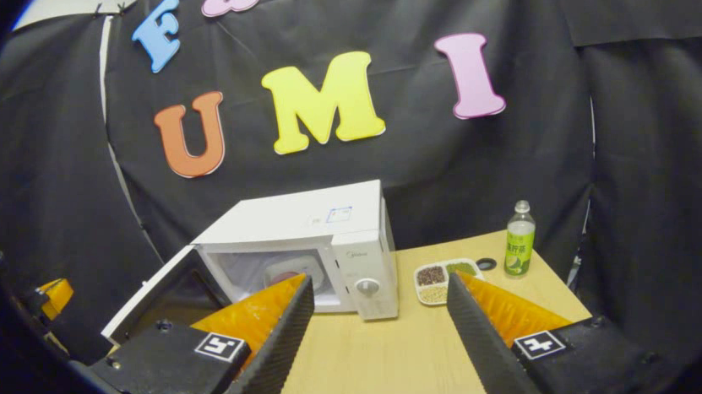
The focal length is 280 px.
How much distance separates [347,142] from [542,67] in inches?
28.33

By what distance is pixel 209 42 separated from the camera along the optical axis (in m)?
0.677

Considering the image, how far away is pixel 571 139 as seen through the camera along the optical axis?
0.671 m

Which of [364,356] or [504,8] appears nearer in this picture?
[364,356]

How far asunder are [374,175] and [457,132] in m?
0.304

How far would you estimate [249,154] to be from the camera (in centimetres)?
84.9

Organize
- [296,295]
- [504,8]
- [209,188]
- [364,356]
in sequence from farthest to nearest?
1. [209,188]
2. [504,8]
3. [364,356]
4. [296,295]

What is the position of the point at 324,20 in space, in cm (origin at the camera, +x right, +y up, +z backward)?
(-9.7, 62.9, -68.0)

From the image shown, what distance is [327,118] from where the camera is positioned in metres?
0.818

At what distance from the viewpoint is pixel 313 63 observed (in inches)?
29.50

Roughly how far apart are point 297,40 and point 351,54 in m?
0.188

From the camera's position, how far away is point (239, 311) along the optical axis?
0.104m

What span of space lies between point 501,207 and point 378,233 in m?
0.602

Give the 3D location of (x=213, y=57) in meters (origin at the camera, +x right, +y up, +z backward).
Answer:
(-0.475, 0.509, -0.700)

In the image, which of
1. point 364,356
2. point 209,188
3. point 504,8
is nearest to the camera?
point 364,356

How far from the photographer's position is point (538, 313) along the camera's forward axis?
0.083 metres

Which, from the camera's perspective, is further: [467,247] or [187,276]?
[467,247]

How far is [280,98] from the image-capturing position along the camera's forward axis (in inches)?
31.08

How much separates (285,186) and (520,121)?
813mm

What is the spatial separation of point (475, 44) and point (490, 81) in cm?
14.4

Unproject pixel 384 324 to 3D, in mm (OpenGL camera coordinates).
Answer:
(66, -311, -514)

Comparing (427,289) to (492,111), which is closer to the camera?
(427,289)

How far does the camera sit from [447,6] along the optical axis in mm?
606
